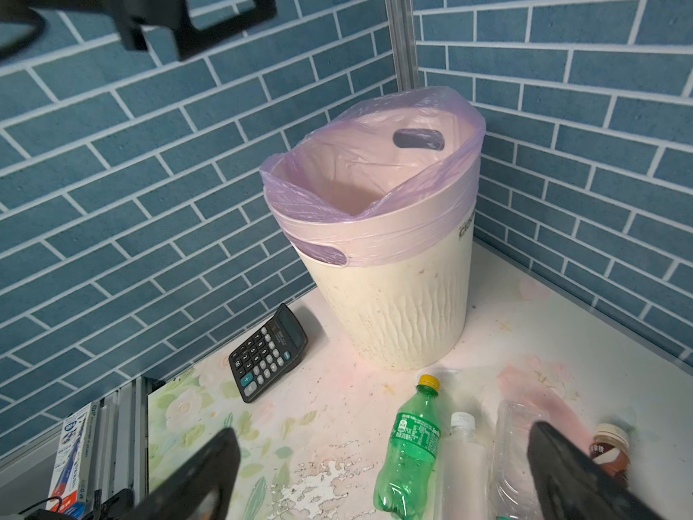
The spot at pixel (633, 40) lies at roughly 27.9 centimeters from the camera.
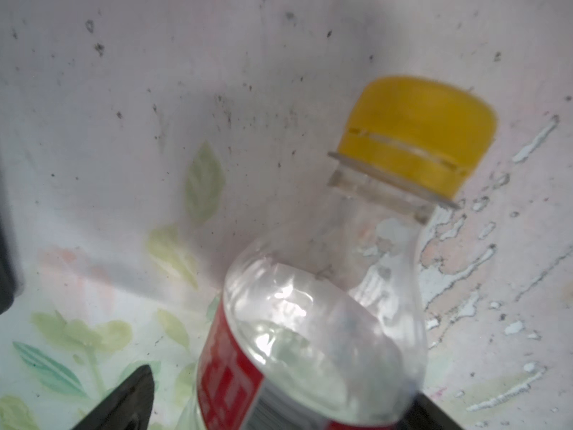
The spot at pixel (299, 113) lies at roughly 9.1 centimeters from the camera.
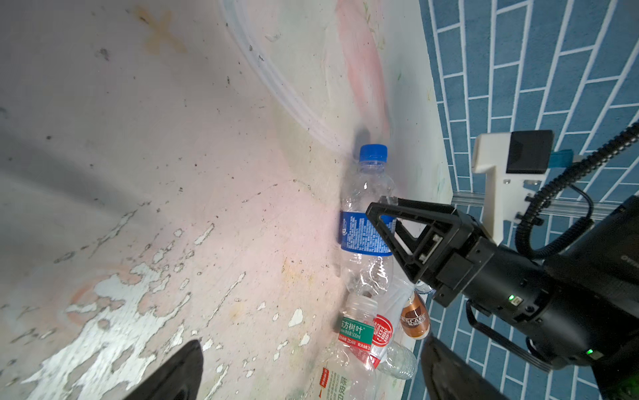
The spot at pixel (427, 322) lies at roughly 45.4 centimeters from the camera.
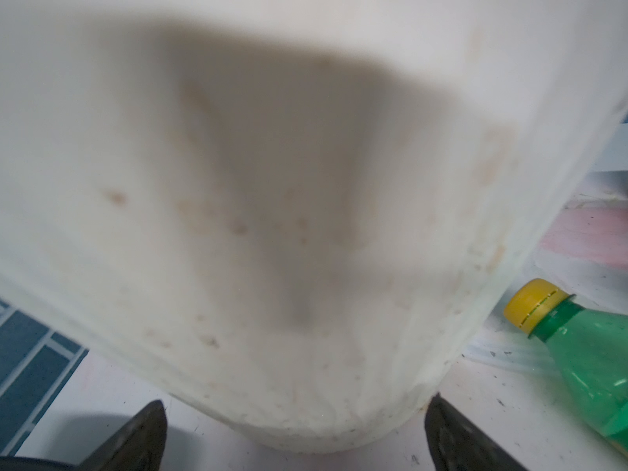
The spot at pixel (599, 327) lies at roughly 14.0 centimeters from the camera.
